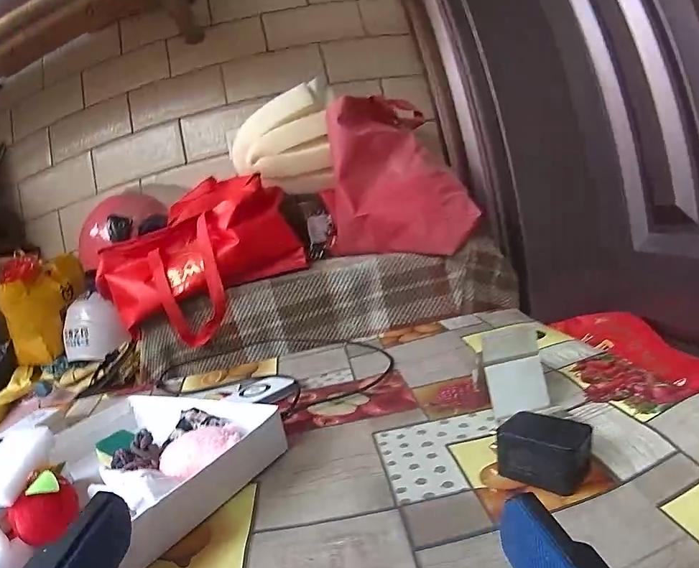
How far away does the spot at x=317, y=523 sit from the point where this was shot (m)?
Close to 0.267 meters.
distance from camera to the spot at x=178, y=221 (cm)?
80.0 centimeters or so.
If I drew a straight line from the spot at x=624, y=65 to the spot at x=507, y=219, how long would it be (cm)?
Around 39.9 centimeters, point to point.
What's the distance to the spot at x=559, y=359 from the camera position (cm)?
It's roughly 46.4 centimeters from the lens.
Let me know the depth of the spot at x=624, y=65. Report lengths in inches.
Roughly 23.1 inches.
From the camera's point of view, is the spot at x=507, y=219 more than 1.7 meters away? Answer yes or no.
No.
